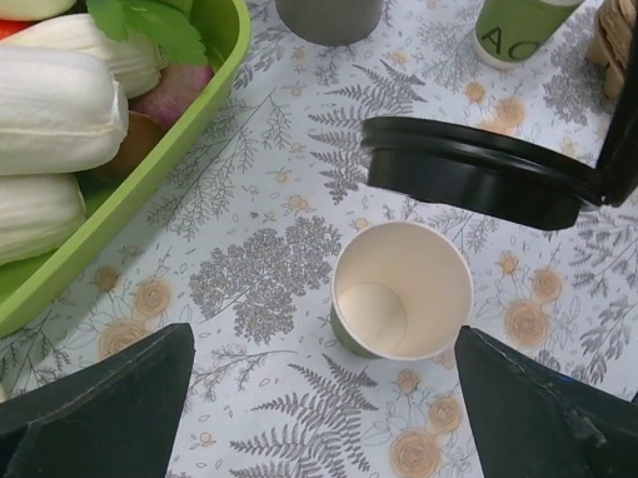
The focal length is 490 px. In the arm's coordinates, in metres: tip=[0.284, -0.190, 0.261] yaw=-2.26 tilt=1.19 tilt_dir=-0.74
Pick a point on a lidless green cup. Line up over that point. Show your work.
Lidless green cup: at (527, 5)
Where the gripper would land: (285, 397)
Offset right in the image ~ 0.183 m
Offset up in the image ~ 0.310 m
Image right, in the arm's axes = (cos(yaw), sin(yaw)) = (cos(-2.26), sin(-2.26)) = (-0.636, -0.772)
Image up, in the arm's axes = (-sin(yaw), cos(yaw)) = (0.772, -0.636)
Move = offset right * image right + offset up * image up = 0.183 * (-0.636, -0.772) + 0.310 * (0.772, -0.636) = (0.123, -0.338) m
Target = tip + move = (0.284, -0.190) + (0.123, -0.338) = (0.407, -0.528) m
Distance to move = sqrt(0.123**2 + (-0.338)**2) = 0.360 m
Lined up before moving (within 0.02 m)? 0.360 >= 0.02, so no
